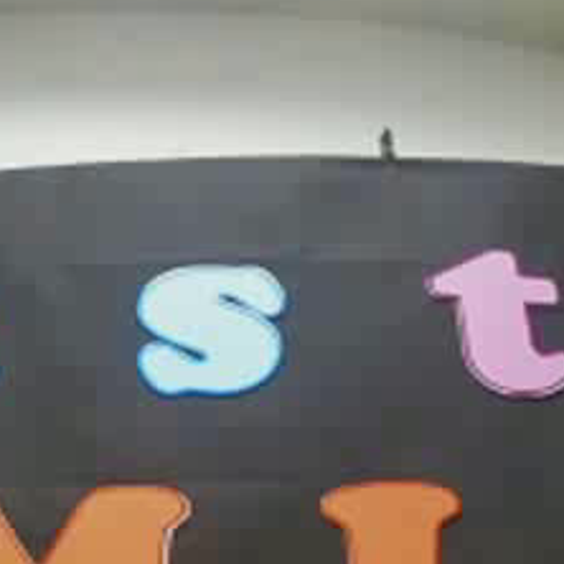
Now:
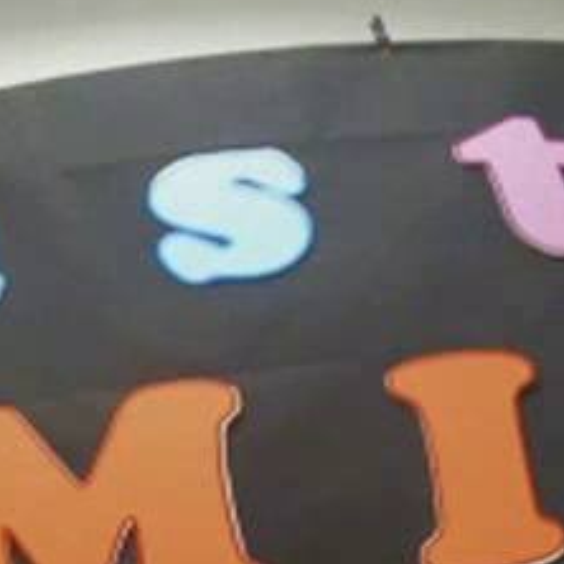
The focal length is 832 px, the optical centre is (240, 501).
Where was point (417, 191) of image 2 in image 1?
[387, 321]
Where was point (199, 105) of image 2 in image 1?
[202, 211]
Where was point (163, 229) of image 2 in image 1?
[147, 338]
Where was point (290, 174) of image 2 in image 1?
[272, 294]
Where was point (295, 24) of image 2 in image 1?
[313, 123]
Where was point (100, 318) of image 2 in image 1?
[76, 417]
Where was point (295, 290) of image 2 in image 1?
[256, 410]
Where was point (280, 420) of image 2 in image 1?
[221, 529]
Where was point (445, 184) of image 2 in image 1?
[414, 315]
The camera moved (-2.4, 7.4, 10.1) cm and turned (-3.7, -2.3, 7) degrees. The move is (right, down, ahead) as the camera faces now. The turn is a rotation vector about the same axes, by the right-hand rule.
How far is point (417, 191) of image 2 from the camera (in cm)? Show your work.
Match in image 1: (387, 321)
Lens distortion: too large to triangulate
Depth by eye ≈ 96.5 cm
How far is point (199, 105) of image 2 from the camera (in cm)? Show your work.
Match in image 1: (202, 211)
Lens distortion: too large to triangulate
Depth by eye ≈ 100.0 cm
